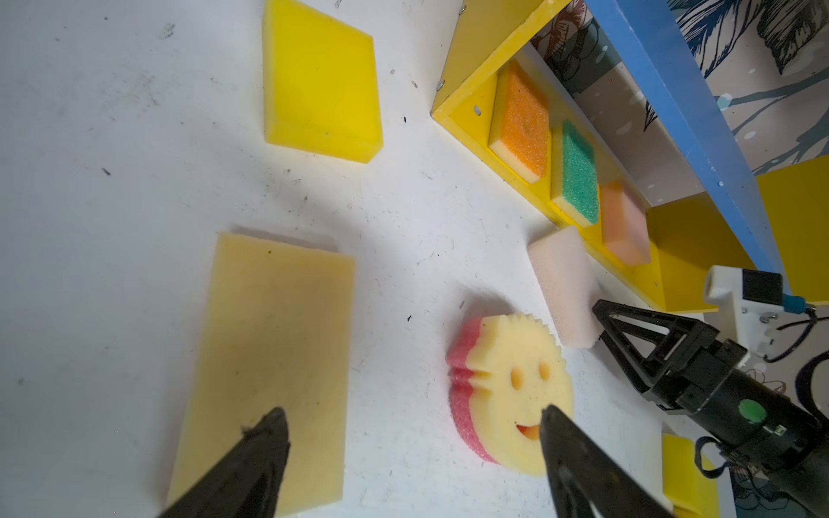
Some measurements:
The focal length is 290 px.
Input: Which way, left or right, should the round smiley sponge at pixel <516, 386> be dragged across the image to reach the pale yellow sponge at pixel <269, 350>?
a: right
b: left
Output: b
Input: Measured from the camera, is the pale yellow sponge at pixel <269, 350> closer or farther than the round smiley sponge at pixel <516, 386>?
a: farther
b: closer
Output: b
